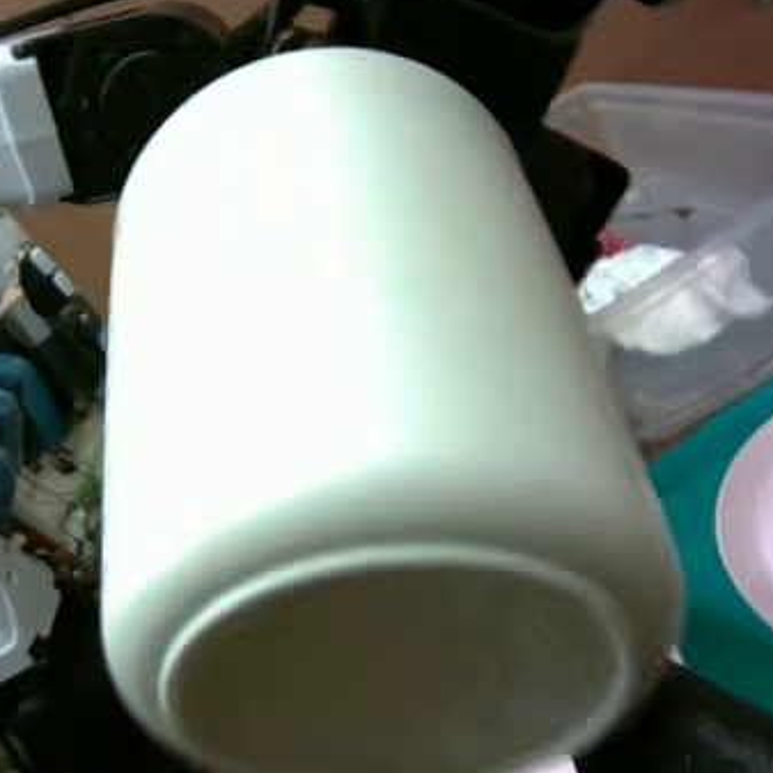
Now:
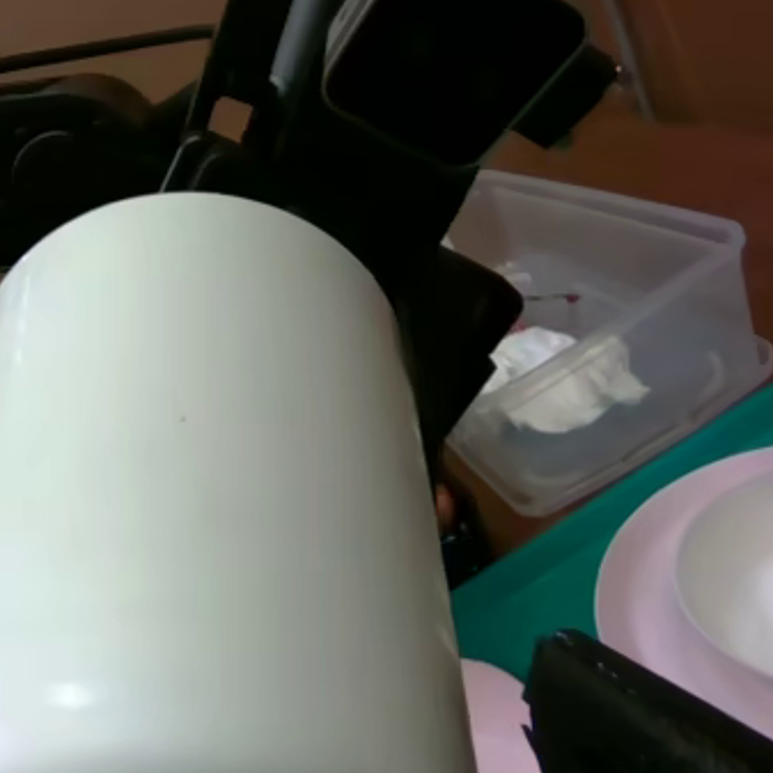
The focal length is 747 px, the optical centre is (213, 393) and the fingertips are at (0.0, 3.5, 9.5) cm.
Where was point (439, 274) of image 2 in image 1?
[542, 147]
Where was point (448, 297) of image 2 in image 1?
[546, 180]
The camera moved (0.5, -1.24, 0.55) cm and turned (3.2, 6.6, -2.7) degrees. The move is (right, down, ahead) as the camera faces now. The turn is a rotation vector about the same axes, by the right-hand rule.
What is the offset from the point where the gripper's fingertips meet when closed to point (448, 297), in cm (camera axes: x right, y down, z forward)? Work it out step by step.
In image 1: (546, 180)
Lens distortion: small
Without the rotation = (546, 180) rotated by (-3.2, -6.6, 2.7) degrees = (452, 246)
Shift in y = 246 - 297 = -51 px
Pixels from centre = 246 - 393 = -147 px
Depth = (focal length * move down - pixels from centre * move ahead) / shift = (747 * (-1.24) - (-147) * 0.55) / (-51) = (-926.28 - (-80.85)) / (-51) = -845.43 / (-51) = 16.6 cm
Right of the camera = (x - centre x) * depth / focal length = (448 - 213) * 16.6 / 747 = 5.2 cm
Down from the camera = (y - centre y) * depth / focal length = (297 - 393) * 16.6 / 747 = -2.1 cm
Offset = (right, down, depth) - fingertips = (5.2, -2.1, 16.6) - (0.0, 3.5, 9.5) = (5.2, -5.6, 7.1) cm
Between the fingers? no
